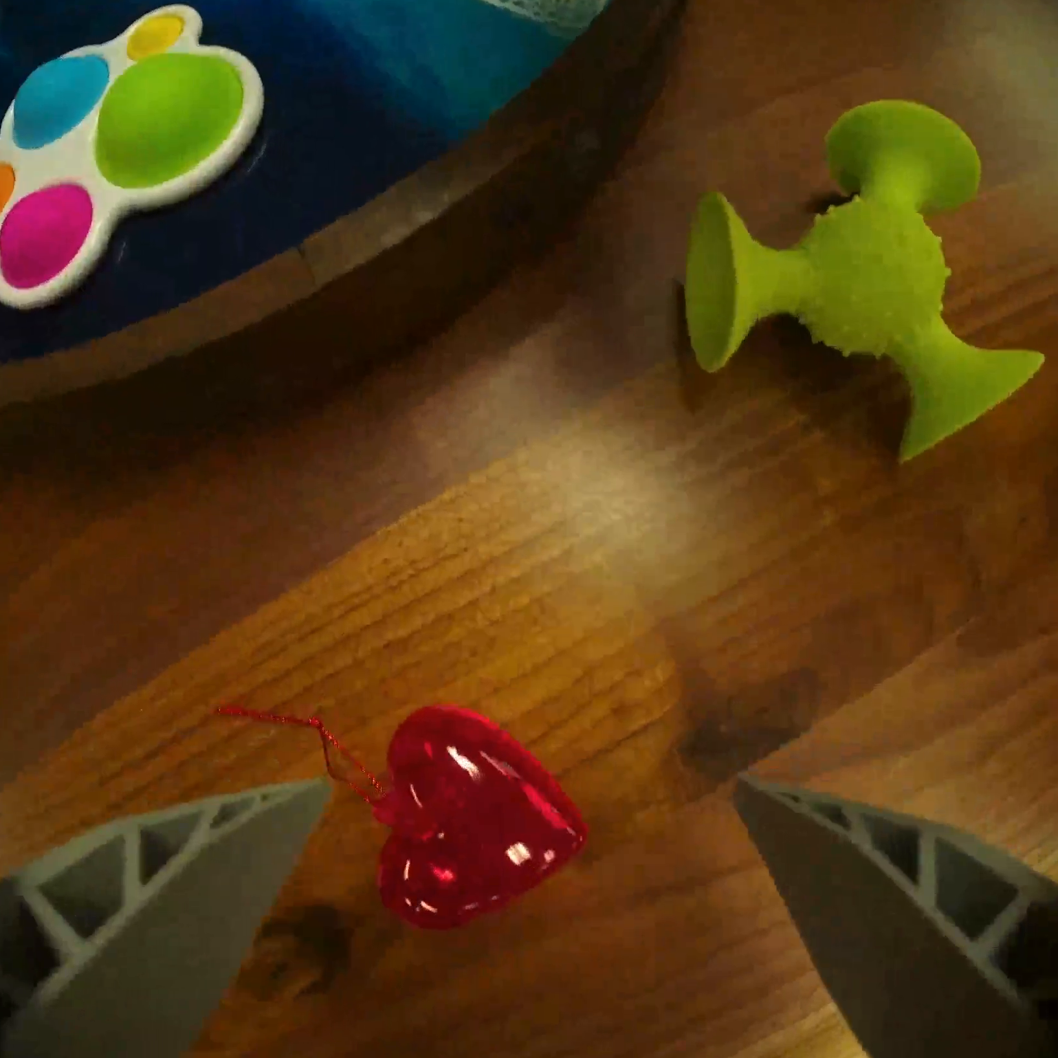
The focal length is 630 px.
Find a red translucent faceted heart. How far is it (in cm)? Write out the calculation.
Pixel: (481, 823)
Edges: (391, 739), (512, 898)
Size in pixels = √((512 - 391)² + (898 - 739)²) = 200 px
Real size ≈ 5.7 cm
Depth = focal length · real size / size in pixels = 630 · 5.7 / 200 = 18.0 cm
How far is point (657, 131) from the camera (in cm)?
20.5
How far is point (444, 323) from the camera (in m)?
0.203
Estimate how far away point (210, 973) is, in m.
0.081
